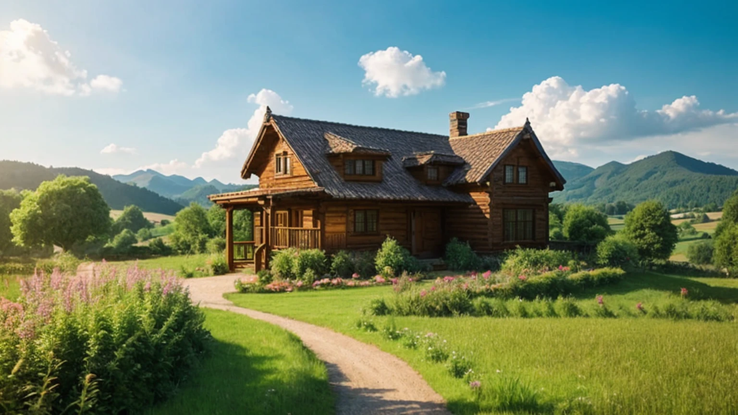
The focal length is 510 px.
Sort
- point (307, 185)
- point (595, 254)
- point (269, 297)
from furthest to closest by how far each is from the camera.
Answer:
point (595, 254) > point (307, 185) > point (269, 297)

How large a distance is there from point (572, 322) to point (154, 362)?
10943mm

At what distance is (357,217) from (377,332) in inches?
562

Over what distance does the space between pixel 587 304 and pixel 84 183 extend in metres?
42.7

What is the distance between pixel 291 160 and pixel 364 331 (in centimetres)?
1620

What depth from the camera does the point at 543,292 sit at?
63.9 ft

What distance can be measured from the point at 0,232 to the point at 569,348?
5366 cm

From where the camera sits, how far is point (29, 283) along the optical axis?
8.01 metres

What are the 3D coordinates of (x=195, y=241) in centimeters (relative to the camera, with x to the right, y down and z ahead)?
(-1464, 290, 4338)

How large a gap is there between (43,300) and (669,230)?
2396 inches

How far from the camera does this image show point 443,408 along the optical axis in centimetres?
781

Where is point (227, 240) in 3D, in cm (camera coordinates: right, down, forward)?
(-759, 176, 2750)

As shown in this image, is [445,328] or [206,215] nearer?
[445,328]

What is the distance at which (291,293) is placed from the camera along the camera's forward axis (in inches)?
779

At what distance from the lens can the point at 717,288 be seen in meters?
27.1

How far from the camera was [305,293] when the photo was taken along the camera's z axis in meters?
19.3

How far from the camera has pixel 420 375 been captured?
9.29 metres

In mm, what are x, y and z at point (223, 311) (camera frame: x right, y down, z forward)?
(-4221, 3011, 14891)

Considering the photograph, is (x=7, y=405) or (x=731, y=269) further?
(x=731, y=269)

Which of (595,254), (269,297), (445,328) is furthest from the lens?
(595,254)

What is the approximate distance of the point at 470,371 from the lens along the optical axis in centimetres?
884

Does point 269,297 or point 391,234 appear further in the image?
point 391,234

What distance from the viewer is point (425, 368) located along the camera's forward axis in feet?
31.1
